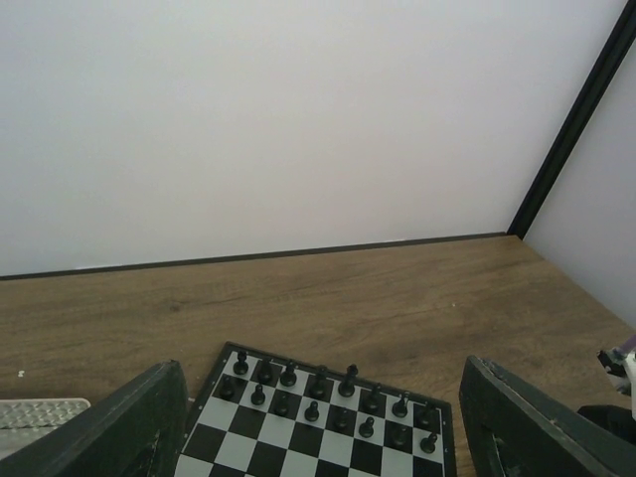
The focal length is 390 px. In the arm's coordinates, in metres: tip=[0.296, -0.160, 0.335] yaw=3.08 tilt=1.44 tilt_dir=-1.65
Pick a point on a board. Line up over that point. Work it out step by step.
Board: pixel (237, 437)
Spot straight below the gripper: below the picture
Gap right in the picture ≈ -0.037 m
Gap up in the picture ≈ 0.158 m
Picture right, in the arm's axes = (cos(yaw), sin(yaw)) = (cos(3.08), sin(3.08)) = (-0.998, 0.062)
Picture up, in the arm's axes = (-sin(yaw), cos(yaw)) = (-0.062, -0.998)
Move = gap right × picture right + gap up × picture up = -0.037 × (-0.998, 0.062) + 0.158 × (-0.062, -0.998) = (0.027, -0.160) m
New position = tip + move = (0.296, -0.160) + (0.027, -0.160) = (0.323, -0.320) m
Length of the move = √(0.027² + (-0.160)²) = 0.162 m
Lined up before moving (within 0.02 m)? 0.162 ≥ 0.02, so no
